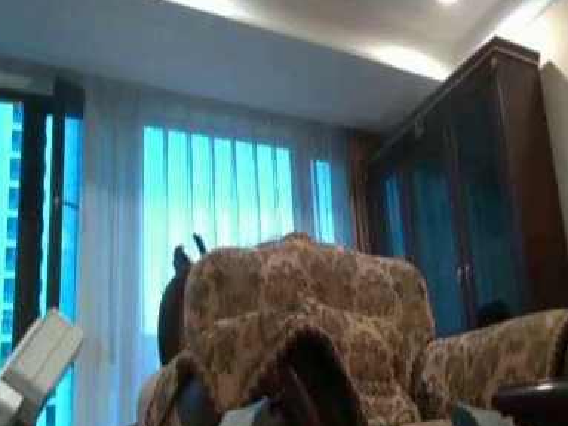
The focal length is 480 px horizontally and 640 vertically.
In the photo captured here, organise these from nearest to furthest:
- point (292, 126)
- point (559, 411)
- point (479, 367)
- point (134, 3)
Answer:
1. point (559, 411)
2. point (479, 367)
3. point (134, 3)
4. point (292, 126)

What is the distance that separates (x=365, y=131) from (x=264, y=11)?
1544mm

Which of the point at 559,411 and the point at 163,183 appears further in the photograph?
the point at 163,183

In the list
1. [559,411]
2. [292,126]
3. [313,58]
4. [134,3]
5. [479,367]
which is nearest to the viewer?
[559,411]

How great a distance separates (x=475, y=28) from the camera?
3.540 meters

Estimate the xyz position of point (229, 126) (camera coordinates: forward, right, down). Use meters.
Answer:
(3.870, -0.414, -0.498)

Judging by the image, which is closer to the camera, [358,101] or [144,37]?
[144,37]

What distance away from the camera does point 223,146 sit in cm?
381.2

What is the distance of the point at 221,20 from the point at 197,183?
101.4 cm

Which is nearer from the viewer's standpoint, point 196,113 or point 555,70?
point 555,70

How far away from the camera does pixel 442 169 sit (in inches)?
129.53

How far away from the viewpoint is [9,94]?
3387mm

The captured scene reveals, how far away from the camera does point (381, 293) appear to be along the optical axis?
5.915 feet

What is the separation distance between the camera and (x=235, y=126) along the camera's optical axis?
3.896 m

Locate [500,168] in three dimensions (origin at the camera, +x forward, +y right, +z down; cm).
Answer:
(276.9, 130.5, -20.3)

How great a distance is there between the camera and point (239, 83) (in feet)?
11.720

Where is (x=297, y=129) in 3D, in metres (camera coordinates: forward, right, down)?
(4.150, 0.128, -0.525)

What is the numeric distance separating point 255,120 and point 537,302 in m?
2.388

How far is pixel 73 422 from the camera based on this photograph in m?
2.961

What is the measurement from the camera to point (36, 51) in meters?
3.125

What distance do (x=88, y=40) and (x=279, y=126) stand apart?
5.024ft

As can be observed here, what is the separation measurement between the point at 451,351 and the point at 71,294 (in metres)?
2.472

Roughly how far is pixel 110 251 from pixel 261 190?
3.853 feet
